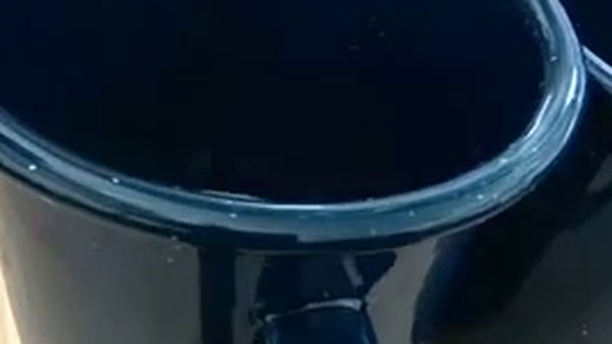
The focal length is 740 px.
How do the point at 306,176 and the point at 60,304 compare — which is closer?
the point at 60,304

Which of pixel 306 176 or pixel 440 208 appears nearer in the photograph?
pixel 440 208

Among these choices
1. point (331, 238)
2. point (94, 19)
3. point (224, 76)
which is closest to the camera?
point (331, 238)

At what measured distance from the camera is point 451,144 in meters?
0.145

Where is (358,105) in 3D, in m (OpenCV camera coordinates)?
(0.011, -0.014, 0.168)

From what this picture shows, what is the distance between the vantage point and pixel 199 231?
8.4cm

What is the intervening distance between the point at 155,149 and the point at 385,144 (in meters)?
0.055

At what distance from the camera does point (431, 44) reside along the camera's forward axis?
0.495 feet

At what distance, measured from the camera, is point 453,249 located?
0.105 m

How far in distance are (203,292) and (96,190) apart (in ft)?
0.063

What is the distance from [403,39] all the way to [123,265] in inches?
3.33

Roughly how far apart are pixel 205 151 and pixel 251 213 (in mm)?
102

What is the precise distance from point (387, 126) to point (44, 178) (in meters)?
0.091

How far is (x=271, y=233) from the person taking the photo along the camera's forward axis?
0.084m

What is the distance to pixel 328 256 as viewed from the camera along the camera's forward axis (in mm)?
90

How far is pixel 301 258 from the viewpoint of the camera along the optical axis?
89mm

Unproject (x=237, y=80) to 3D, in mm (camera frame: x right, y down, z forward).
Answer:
(-16, -21, 175)

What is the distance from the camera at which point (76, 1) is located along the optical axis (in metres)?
0.148

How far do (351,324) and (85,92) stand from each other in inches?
3.60

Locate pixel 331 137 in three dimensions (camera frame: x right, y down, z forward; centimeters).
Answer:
(0.6, -0.8, 17.5)

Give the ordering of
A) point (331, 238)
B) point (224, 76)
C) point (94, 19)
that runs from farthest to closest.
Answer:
point (224, 76)
point (94, 19)
point (331, 238)

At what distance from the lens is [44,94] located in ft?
0.490
